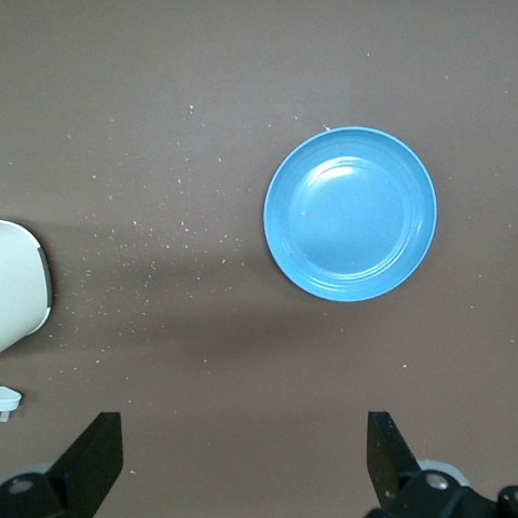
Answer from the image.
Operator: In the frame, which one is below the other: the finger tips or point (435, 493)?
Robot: point (435, 493)
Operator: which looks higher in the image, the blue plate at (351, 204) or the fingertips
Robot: the blue plate at (351, 204)
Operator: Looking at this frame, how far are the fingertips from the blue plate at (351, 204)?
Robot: 366 millimeters
